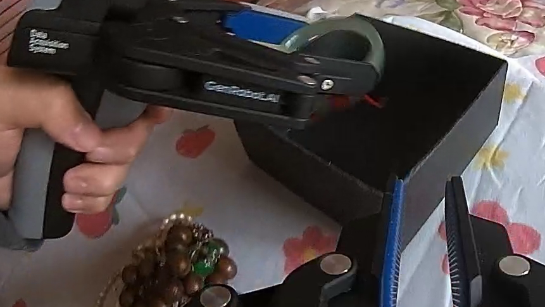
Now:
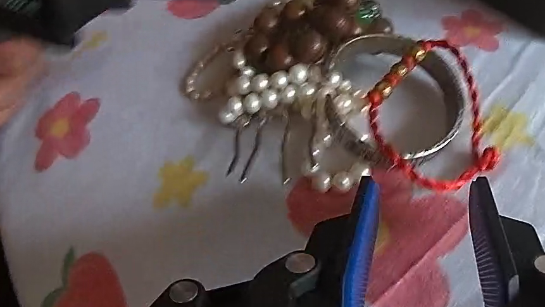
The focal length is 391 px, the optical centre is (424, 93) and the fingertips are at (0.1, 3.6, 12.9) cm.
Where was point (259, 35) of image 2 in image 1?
[127, 288]
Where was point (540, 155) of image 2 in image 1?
out of view
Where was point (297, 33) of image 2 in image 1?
[150, 287]
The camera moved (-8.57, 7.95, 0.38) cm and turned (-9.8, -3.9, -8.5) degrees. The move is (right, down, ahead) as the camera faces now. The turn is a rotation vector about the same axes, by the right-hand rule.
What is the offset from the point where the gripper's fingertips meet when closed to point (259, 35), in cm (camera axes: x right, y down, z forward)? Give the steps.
Same point in image 1: (127, 288)
Lens distortion: too large to triangulate
Estimated depth ≈ 16.0 cm
Right of the camera ≈ -7.3 cm
Down from the camera ≈ -2.5 cm
From the fingertips = (right, down, depth) - fingertips = (-7.3, -2.5, 16.0) - (0.1, 3.6, 12.9) = (-7.4, -6.1, 3.1) cm
Would the fingertips close on that exact spot? no
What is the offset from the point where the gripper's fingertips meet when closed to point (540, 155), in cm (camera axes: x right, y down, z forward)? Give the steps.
Same point in image 1: out of view, so can't triangulate
Estimated depth ≈ 15.8 cm
Right of the camera ≈ 4.9 cm
Down from the camera ≈ 2.6 cm
From the fingertips = (right, down, depth) - fingertips = (4.9, 2.6, 15.8) - (0.1, 3.6, 12.9) = (4.8, -1.0, 2.9) cm
Would the fingertips close on that exact spot? no
